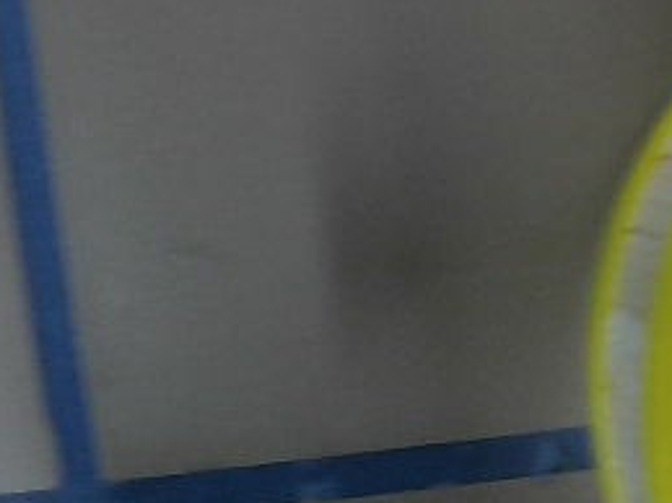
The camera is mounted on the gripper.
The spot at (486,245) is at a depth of 0.279 meters.
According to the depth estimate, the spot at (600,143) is 0.277 meters from the camera.
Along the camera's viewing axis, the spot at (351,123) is 0.276 meters out.
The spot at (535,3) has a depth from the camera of 0.274 meters.
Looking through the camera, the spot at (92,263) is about 0.278 meters away.
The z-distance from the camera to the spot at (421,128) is 0.276 meters.
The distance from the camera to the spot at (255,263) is 0.279 meters.
